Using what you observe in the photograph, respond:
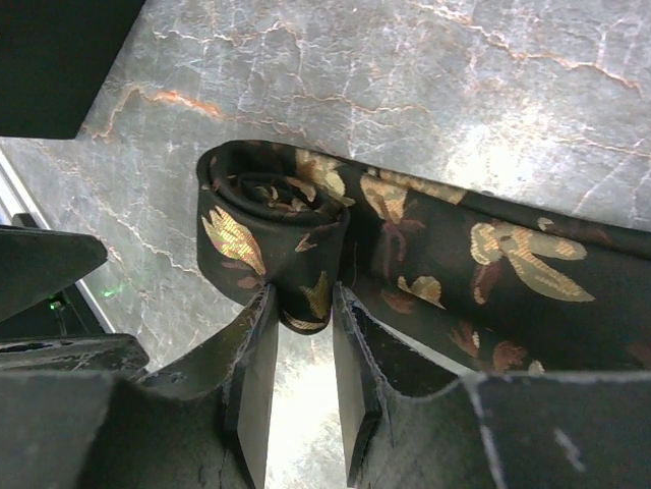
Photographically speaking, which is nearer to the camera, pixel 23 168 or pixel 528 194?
pixel 528 194

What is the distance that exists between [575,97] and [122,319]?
0.271 meters

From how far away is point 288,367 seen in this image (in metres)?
0.197

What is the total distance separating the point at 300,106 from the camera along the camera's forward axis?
174 millimetres

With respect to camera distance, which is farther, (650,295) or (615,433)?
(650,295)

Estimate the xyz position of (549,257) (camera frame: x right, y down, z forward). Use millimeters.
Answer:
(60, 3, 119)

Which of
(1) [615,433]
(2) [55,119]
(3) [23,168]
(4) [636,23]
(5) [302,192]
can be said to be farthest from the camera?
(3) [23,168]

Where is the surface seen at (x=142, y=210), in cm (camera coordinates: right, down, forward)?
(-10.5, -2.0, 24.9)

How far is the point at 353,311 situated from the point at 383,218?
0.042 meters

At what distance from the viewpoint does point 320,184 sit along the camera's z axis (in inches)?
6.50

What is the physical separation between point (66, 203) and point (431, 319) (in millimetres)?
279

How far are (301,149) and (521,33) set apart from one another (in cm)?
8.1

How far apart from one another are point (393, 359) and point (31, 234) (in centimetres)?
15.9

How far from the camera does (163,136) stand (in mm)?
229

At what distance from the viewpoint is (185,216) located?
22.7 cm

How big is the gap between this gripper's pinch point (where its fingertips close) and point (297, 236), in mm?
26

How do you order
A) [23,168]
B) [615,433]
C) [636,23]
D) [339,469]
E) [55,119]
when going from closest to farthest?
1. [615,433]
2. [636,23]
3. [339,469]
4. [55,119]
5. [23,168]

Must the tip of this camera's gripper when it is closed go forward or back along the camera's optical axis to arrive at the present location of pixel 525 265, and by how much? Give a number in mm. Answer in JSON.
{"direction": "back", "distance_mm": 27}

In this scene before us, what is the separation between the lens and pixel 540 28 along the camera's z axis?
123 mm

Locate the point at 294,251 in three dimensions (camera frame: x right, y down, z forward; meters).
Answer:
(-0.010, 0.002, 0.134)

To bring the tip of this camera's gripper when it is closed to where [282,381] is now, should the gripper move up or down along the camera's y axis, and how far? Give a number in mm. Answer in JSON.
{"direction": "down", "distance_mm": 46}

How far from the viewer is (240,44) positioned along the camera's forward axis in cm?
18.9

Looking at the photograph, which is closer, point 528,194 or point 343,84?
point 528,194

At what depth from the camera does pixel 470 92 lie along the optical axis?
0.446ft

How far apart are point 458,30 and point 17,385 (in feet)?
0.471

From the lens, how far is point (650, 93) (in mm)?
111

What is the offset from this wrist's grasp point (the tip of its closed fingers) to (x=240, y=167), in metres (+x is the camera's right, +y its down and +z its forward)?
(-0.023, -0.045, 0.008)
